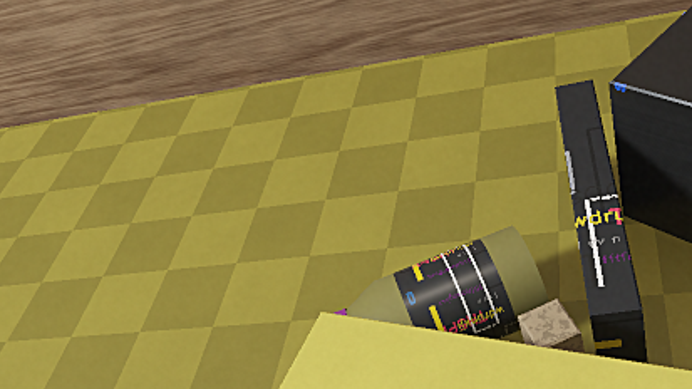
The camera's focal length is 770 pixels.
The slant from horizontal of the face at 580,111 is 0°.
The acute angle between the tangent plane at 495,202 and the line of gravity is 90°.
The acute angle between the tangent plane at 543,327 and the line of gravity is 90°.
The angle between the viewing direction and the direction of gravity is 52°.
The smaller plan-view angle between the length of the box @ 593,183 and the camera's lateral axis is 84°.
